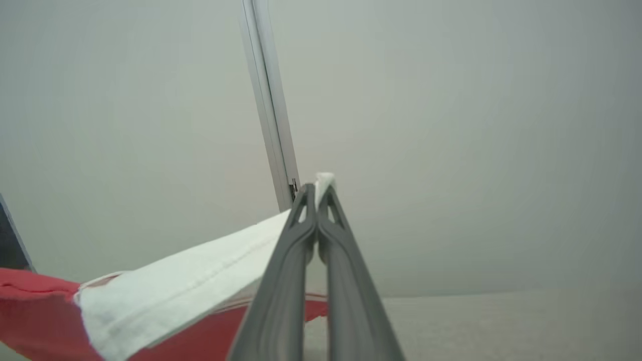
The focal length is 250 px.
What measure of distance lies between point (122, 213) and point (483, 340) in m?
0.91

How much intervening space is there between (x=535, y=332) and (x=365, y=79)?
0.50 meters

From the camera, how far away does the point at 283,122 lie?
588 millimetres

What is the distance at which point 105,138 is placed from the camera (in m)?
0.68

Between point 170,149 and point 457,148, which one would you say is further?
point 170,149

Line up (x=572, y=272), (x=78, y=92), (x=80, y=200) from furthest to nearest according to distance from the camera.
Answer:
(x=80, y=200) → (x=78, y=92) → (x=572, y=272)

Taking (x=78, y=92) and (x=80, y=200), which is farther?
(x=80, y=200)

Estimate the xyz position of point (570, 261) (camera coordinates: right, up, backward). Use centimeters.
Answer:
(57.5, -19.3, -53.5)

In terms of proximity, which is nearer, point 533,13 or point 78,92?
point 533,13

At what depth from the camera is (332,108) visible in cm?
56.2

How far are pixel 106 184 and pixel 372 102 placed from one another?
0.79m

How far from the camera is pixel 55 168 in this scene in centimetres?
72.9

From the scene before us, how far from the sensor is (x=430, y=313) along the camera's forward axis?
359 millimetres

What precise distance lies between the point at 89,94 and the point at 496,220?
3.593 feet

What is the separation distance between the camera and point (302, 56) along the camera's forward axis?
0.55 meters

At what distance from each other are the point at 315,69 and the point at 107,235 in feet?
2.66

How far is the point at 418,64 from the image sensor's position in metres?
0.51

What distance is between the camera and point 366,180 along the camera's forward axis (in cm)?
58.7

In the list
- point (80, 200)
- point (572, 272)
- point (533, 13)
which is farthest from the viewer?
point (80, 200)

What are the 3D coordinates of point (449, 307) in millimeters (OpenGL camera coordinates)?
(196, -196, -365)

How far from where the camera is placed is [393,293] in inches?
25.05

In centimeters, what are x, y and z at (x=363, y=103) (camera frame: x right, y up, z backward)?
(9.7, 16.5, -54.8)

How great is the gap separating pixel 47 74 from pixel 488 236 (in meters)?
1.25
